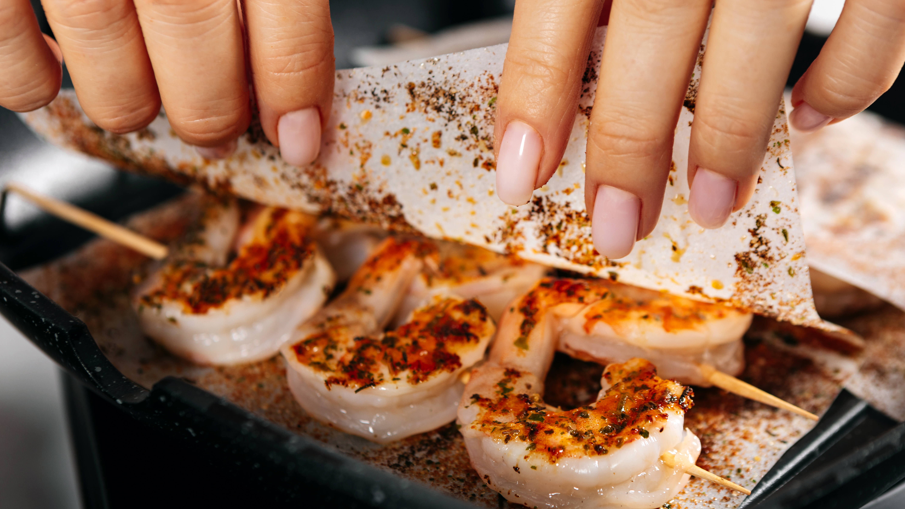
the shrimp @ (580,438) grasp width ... 0.04 m
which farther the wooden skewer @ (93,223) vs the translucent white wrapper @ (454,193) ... the wooden skewer
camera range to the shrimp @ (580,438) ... 0.14 m
